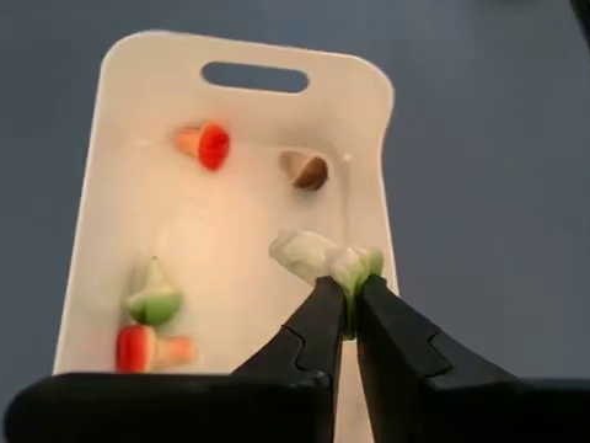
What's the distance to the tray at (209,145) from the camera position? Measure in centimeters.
23.7 centimeters
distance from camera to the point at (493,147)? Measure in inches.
12.4 inches
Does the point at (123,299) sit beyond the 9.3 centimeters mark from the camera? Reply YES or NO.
YES
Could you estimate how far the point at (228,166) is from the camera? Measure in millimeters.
255 millimeters
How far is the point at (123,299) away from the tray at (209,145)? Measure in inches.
3.8 inches
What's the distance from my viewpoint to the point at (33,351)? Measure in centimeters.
19.9 centimeters
